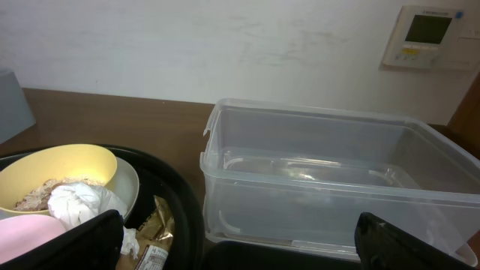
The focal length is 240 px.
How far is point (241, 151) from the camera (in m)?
0.430
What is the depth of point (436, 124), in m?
0.672
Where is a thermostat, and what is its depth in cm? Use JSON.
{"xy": [427, 29], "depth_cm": 54.1}
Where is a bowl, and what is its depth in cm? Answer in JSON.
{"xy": [72, 160], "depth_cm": 32.1}
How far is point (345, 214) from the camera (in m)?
0.251
